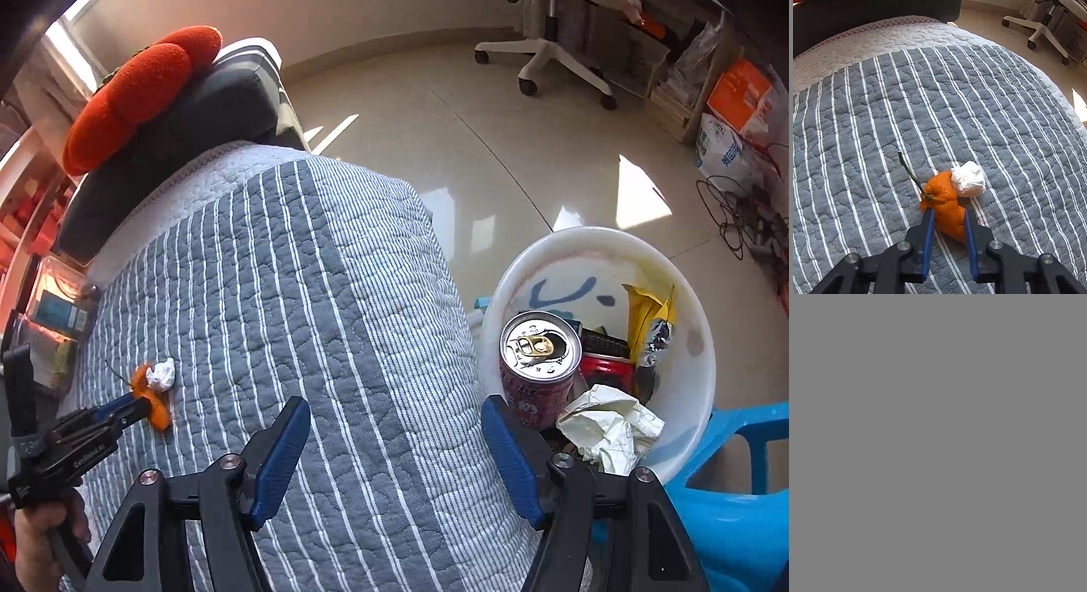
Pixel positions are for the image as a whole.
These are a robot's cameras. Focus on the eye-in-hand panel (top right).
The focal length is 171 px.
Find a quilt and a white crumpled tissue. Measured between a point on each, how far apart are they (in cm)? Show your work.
Quilt: at (984, 107), depth ≈ 19.3 cm
White crumpled tissue: at (969, 183), depth ≈ 13.9 cm
Difference in the image plane ≈ 9.1 cm
Depth difference = 19.3 - 13.9 = 5.4 cm
Total distance = sqrt(difference in the image plane^2 + depth difference^2) = sqrt(9.1^2 + 5.4^2) = 10.6 cm
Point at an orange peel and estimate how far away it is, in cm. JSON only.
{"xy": [947, 209], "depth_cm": 12.8}
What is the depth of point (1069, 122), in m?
0.22
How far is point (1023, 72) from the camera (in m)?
0.23
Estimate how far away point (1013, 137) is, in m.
0.19
